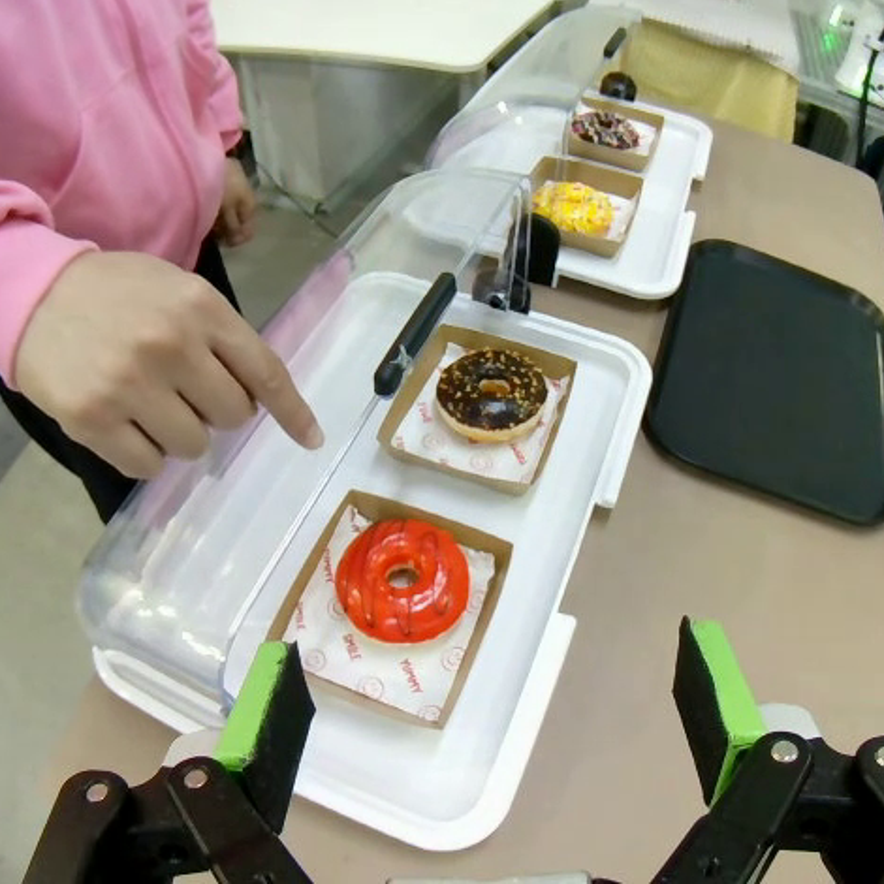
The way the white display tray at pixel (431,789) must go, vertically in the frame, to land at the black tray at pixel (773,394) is up.
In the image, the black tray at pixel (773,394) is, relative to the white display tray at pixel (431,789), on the right.
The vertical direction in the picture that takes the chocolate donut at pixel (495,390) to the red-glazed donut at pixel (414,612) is down.
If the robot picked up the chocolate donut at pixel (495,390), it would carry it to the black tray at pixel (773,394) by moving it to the right in the frame.
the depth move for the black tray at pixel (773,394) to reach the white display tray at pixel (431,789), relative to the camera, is closer
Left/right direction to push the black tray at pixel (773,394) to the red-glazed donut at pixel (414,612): left.
